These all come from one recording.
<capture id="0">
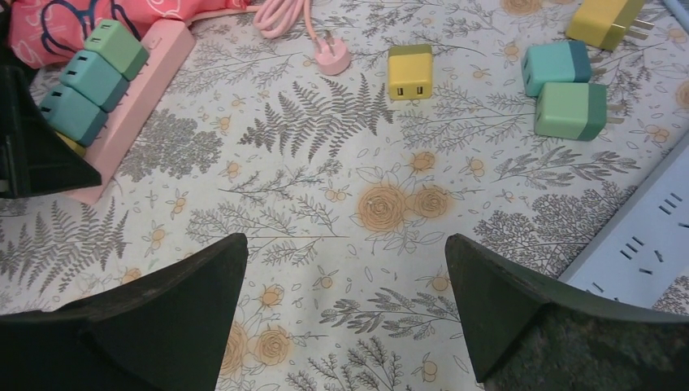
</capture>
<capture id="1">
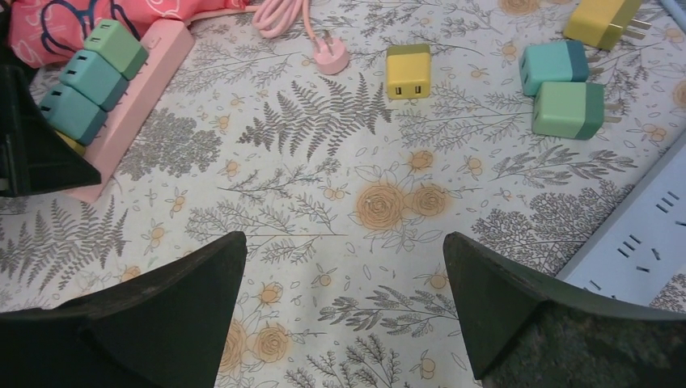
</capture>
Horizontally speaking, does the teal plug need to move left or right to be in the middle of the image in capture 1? left
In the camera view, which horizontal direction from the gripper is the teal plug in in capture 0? right
